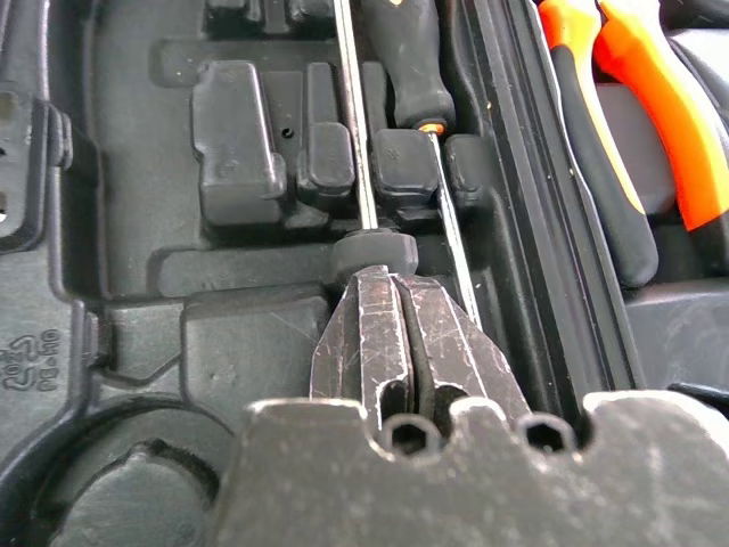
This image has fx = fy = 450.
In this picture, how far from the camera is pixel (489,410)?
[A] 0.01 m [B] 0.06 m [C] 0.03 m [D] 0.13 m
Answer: B
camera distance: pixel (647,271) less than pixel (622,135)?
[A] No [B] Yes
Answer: B
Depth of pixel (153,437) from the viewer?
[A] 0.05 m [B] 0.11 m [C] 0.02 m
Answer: B
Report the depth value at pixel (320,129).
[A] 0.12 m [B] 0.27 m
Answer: A
